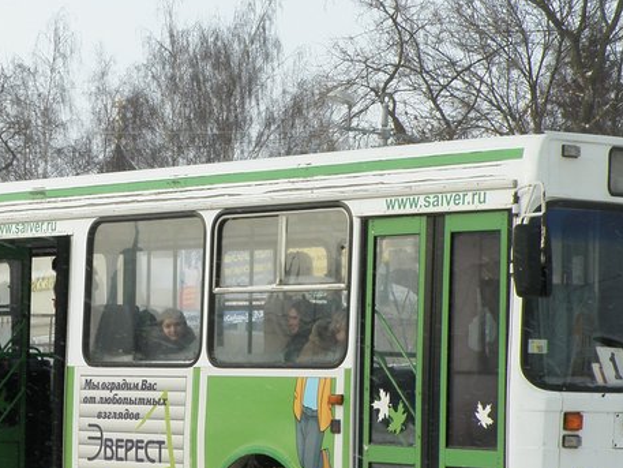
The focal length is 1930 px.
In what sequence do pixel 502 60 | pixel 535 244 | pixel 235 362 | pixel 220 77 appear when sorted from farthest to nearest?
pixel 220 77, pixel 502 60, pixel 235 362, pixel 535 244

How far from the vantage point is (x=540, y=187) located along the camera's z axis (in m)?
10.7

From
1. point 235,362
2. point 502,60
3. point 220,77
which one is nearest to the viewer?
point 235,362

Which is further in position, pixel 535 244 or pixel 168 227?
pixel 168 227

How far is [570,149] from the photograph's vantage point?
35.6 feet

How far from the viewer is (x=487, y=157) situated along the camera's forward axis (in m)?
11.0

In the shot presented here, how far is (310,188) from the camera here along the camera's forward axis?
1199cm

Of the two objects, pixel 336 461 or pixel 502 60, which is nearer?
pixel 336 461

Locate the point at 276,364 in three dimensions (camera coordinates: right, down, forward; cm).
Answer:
(-22, 82, 1205)

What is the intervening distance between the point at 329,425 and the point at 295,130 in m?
38.4

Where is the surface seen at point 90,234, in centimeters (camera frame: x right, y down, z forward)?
(-154, 0, 1349)

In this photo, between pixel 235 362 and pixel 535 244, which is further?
pixel 235 362

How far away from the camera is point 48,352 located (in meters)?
14.2

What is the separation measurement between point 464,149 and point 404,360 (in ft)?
4.19

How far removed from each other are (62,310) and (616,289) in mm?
4436

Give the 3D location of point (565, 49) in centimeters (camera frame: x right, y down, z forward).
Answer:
(509, -370, 3903)

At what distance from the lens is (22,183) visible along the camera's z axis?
14.5 m

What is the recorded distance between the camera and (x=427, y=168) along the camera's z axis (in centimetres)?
1133

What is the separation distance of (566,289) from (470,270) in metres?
0.58

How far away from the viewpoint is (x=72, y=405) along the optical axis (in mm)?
13386

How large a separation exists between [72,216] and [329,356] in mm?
2759

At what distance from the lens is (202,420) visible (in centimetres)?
1246

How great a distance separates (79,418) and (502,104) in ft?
86.8
